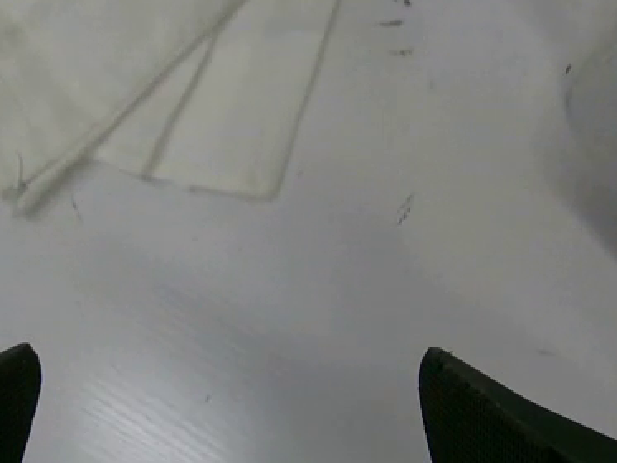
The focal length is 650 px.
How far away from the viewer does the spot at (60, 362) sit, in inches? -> Maybe 12.0 inches.
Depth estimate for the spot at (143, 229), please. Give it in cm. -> Its depth is about 30.2 centimeters.
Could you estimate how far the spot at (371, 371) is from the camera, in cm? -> 34.4 centimeters.
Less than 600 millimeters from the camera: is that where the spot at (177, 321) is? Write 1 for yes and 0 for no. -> 1
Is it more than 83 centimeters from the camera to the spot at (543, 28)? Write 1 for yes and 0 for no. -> 0
